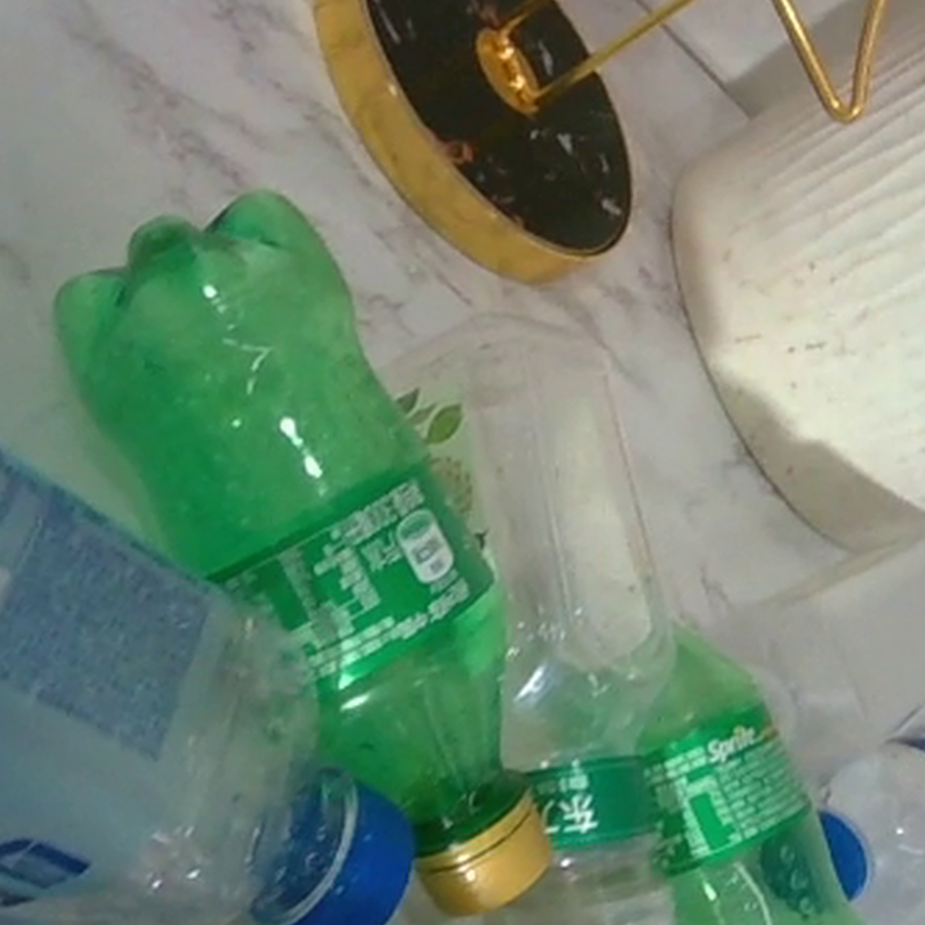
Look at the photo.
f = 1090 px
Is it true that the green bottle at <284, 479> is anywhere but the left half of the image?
no
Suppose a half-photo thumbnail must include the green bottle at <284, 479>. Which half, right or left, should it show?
left
